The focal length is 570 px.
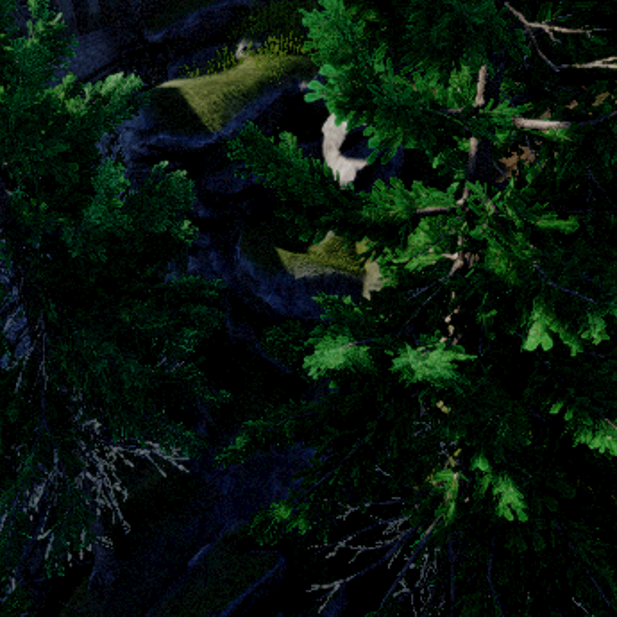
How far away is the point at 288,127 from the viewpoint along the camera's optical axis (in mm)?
15059

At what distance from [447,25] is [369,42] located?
1996 mm

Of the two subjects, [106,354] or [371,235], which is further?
[106,354]

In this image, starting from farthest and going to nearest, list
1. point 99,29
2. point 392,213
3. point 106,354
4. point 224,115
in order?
point 99,29 → point 224,115 → point 106,354 → point 392,213

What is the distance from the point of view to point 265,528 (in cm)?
521

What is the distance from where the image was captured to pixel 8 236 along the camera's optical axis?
751cm

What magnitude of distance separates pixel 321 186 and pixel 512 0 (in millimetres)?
2138

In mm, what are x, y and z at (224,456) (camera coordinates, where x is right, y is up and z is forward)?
(-850, -1428, 5743)

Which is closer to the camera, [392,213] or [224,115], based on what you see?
[392,213]

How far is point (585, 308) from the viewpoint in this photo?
3.35 metres

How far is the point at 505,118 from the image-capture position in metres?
4.31

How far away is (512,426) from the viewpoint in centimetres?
387

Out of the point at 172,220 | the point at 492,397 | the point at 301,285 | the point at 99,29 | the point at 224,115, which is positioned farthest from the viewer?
the point at 99,29

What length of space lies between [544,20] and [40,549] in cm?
1484

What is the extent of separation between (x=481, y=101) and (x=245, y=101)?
11074mm

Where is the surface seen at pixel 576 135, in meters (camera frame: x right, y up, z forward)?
(1.77, 1.18, 3.93)

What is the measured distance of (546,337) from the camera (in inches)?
142

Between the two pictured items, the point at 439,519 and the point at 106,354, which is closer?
the point at 439,519

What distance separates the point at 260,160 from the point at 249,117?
10.1 m

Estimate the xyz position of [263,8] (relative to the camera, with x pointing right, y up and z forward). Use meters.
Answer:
(-1.47, 9.90, 17.82)

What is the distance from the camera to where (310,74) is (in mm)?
15285

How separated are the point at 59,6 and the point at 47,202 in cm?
1071

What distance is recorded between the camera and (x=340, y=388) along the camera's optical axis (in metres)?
6.12
